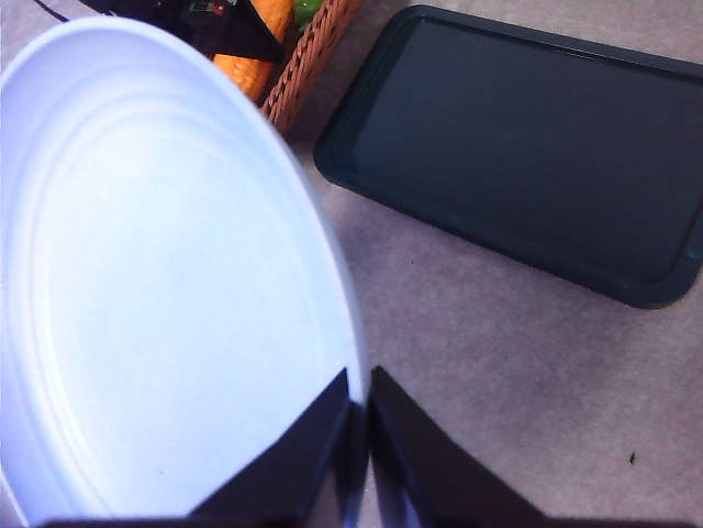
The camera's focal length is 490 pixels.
Question: For this photo, is the light-blue plate @ x=166, y=285 or the spot at pixel x=328, y=73 closer to the camera?
Answer: the light-blue plate @ x=166, y=285

Question: For this photo, is the spot at pixel x=462, y=278 or the spot at pixel x=73, y=94 closer to the camera?
Answer: the spot at pixel x=73, y=94

Question: For this photo, is the spot at pixel x=282, y=345 or the spot at pixel x=389, y=343 closer to the camera?
Answer: the spot at pixel x=282, y=345

Question: Estimate depth: the spot at pixel x=375, y=272. I need it in cm.
Answer: 34.5 cm

Question: Distance of the spot at pixel x=509, y=204 from camera < 16 cm? (Y/N)
Answer: N

Question: How much is the distance from the light-blue plate @ x=166, y=285 to the spot at pixel x=375, y=272 (cm)?
Answer: 18.6 cm

Question: What is the direct line distance between the spot at pixel x=462, y=278 and the spot at pixel x=282, y=345 (cm)?
Answer: 19.5 cm

